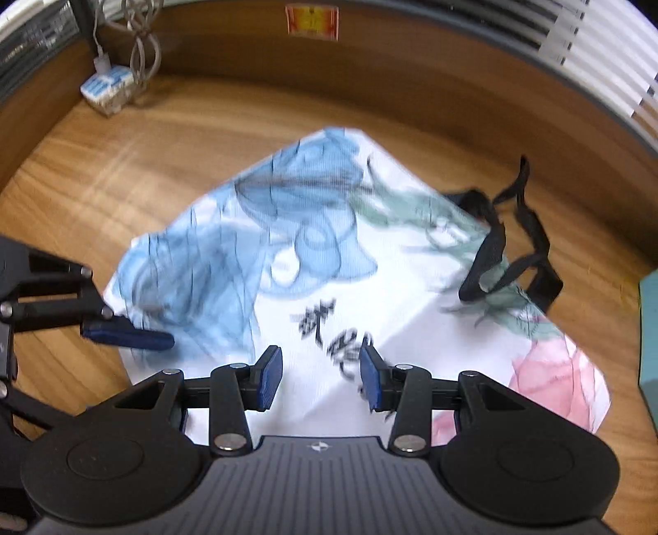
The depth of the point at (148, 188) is 9.8 inches.
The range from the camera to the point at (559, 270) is 8.7 inches.
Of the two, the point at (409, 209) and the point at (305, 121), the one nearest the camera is the point at (409, 209).
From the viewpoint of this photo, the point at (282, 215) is 8.8 inches away.
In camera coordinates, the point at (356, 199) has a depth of 9.1 inches.
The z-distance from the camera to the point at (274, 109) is 11.5 inches.
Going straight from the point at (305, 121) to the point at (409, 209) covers 5.9 inches.
